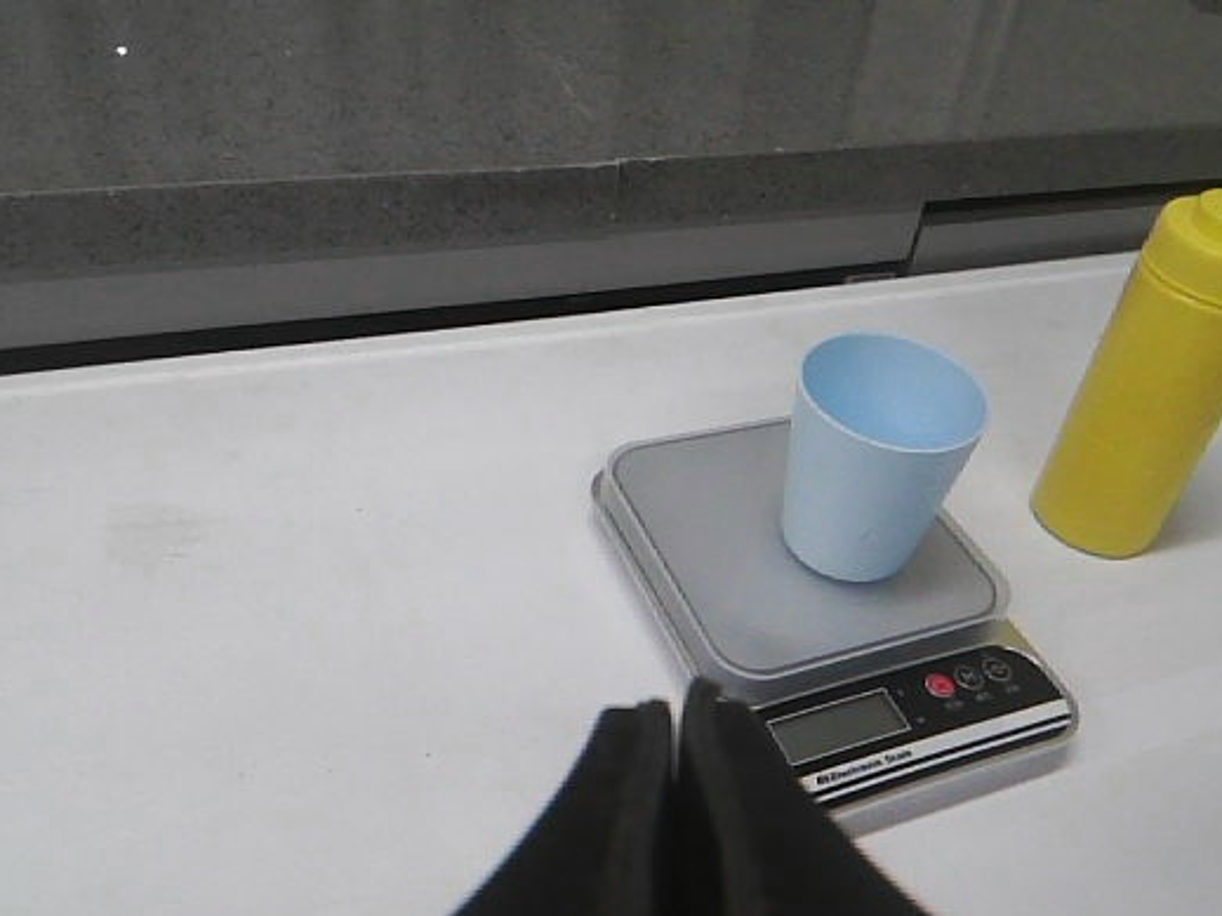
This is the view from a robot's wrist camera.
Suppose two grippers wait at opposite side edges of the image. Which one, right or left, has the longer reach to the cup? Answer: Left
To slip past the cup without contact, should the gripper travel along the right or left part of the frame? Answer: Left
